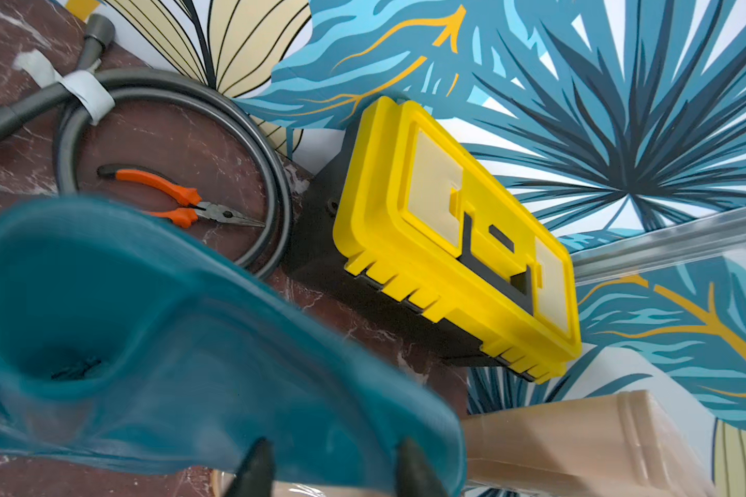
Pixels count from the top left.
Is the coiled grey hose located at (281, 203) left or right of the gripper, and by how much?
The lateral move that lines the hand up with the coiled grey hose located at (281, 203) is 6.7 centimetres left.
Is the orange pliers located at (184, 219) left or right of the gripper, and by how much?
The lateral move that lines the hand up with the orange pliers located at (184, 219) is 15.0 centimetres left.
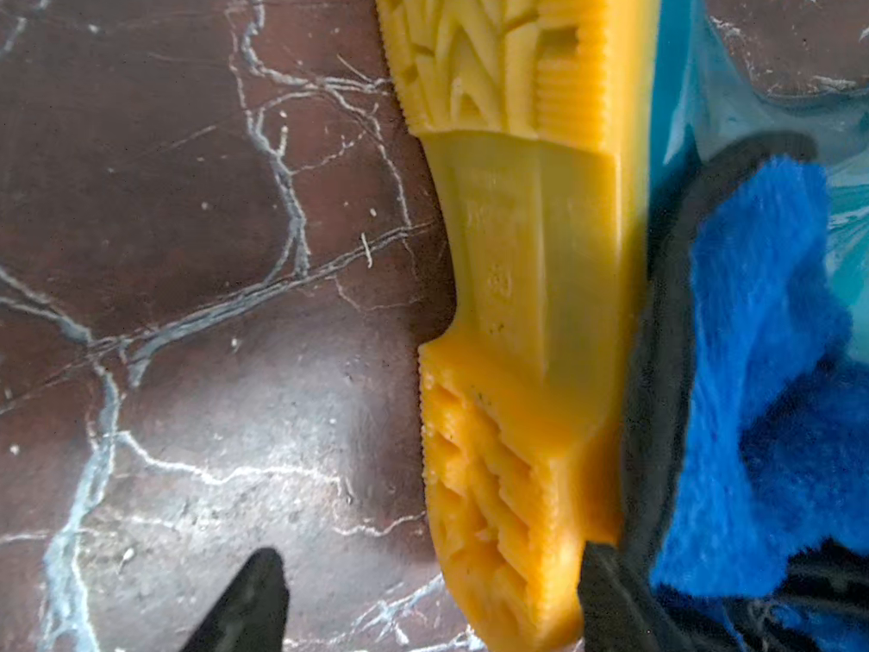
Is the blue cloth located at (760, 352) left or right of the gripper, and by how much?
The lateral move that lines the hand up with the blue cloth located at (760, 352) is 6.3 centimetres right.
